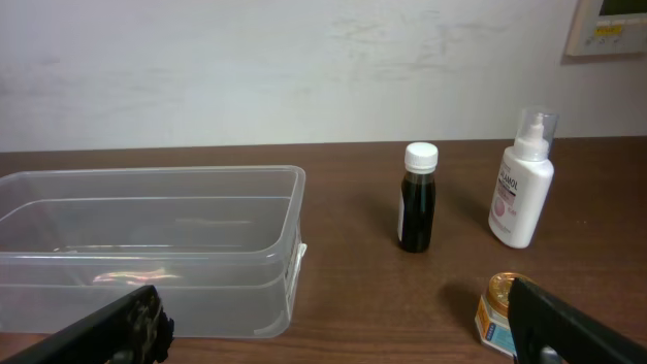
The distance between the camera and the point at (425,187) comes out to 0.32 meters.
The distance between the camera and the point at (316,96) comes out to 0.60 meters.
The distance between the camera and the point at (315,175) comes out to 0.52 meters.
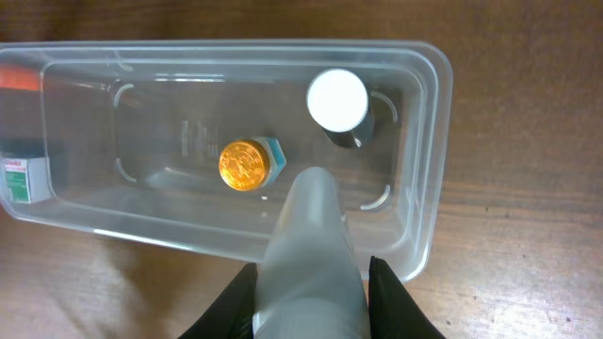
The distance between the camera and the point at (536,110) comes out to 0.23 meters.
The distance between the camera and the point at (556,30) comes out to 0.22 meters.
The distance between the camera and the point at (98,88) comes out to 0.32 meters.
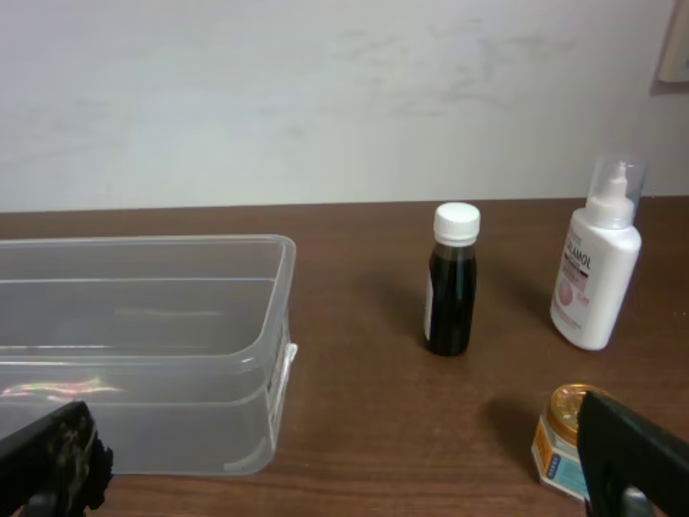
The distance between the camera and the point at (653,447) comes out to 0.07 meters.
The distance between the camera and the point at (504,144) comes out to 0.60 meters.
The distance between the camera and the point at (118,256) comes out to 0.33 meters.
